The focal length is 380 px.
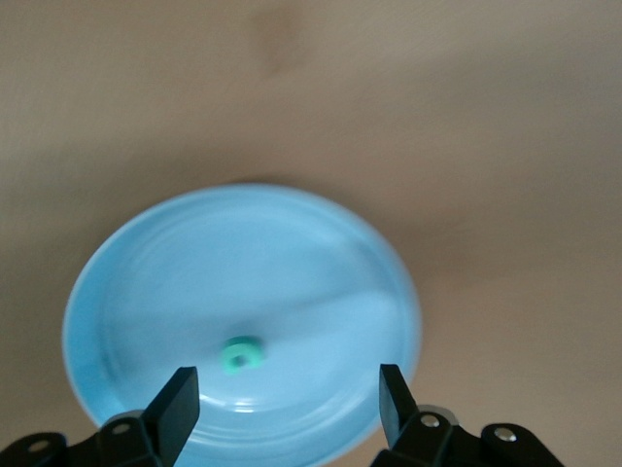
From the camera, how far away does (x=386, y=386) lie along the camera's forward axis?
135 millimetres

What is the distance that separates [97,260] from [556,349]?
0.305 m

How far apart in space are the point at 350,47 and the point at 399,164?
67 mm

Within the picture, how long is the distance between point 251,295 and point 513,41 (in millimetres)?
202

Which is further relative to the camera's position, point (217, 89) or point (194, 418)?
point (217, 89)

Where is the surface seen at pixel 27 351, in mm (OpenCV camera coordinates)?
(-173, 69, 225)

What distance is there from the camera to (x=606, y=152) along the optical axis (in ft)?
0.741

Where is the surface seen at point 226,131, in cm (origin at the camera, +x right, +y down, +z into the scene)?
(-4.6, -5.5, 19.7)

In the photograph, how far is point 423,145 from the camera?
21.1cm

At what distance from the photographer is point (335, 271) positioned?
0.226 metres

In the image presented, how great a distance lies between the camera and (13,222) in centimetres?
20.0

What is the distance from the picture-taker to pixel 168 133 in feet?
0.638

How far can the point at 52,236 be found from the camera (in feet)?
0.672

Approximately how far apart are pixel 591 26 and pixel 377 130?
12.7 cm

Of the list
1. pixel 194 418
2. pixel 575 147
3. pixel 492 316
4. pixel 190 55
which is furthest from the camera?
pixel 492 316

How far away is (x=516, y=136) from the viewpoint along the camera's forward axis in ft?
0.709

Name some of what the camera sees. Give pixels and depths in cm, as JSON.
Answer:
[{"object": "blue plate", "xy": [147, 282], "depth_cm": 21.6}]

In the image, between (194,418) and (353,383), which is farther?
(353,383)
